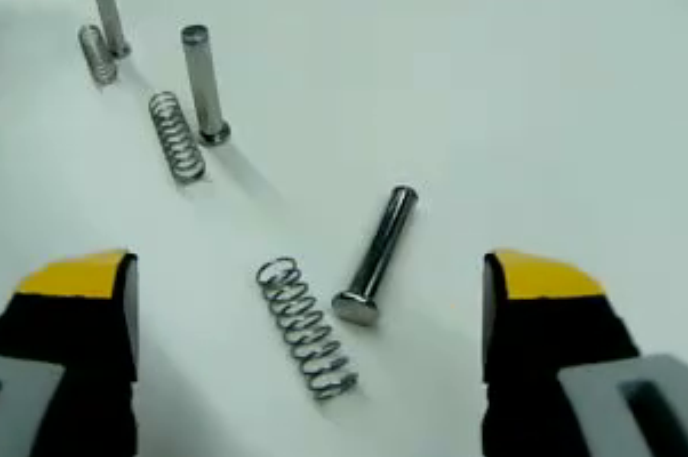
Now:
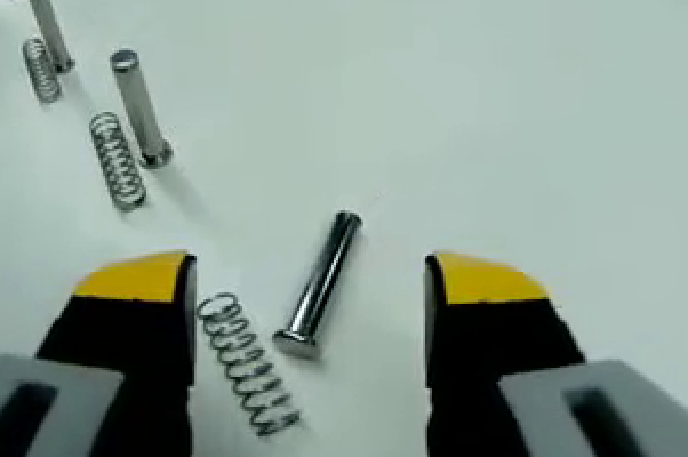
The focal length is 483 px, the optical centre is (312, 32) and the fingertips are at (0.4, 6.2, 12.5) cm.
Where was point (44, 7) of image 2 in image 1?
out of view
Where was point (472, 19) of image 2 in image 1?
[513, 25]
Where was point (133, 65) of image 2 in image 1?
[203, 40]
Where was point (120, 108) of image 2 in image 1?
[183, 85]
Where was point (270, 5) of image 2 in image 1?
[323, 5]
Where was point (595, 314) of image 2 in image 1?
[631, 302]
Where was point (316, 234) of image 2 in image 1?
[372, 207]
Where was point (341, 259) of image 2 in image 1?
[398, 230]
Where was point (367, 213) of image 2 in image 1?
[418, 189]
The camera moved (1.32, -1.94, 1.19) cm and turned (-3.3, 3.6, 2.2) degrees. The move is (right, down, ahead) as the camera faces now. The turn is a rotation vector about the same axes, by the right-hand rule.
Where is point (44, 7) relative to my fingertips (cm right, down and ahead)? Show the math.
Same point in image 1: out of view, so can't triangulate
Depth by eye ≈ 23.9 cm
Right of the camera ≈ -14.9 cm
Down from the camera ≈ -1.4 cm
Offset = (right, down, depth) − fingertips = (-14.9, -1.4, 23.9) − (0.4, 6.2, 12.5) = (-15.3, -7.6, 11.4) cm
Between the fingers? no
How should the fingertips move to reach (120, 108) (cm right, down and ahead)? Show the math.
Same point in image 1: (183, 85)
Lens distortion: too large to triangulate
Depth by eye ≈ 23.7 cm
Right of the camera ≈ -10.1 cm
Down from the camera ≈ 4.0 cm
Offset = (right, down, depth) − fingertips = (-10.1, 4.0, 23.7) − (0.4, 6.2, 12.5) = (-10.5, -2.2, 11.2) cm
Between the fingers? no
